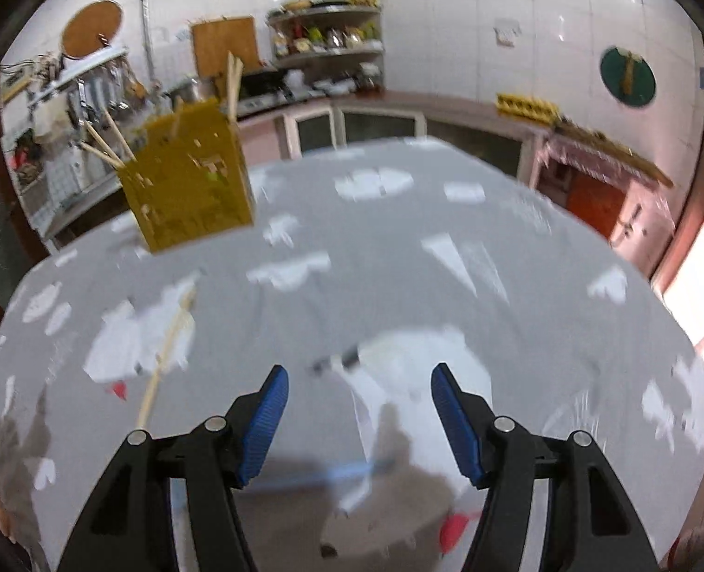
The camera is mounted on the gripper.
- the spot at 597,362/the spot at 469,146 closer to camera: the spot at 597,362
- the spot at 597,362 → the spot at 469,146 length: 1168 mm
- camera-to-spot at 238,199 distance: 306 mm
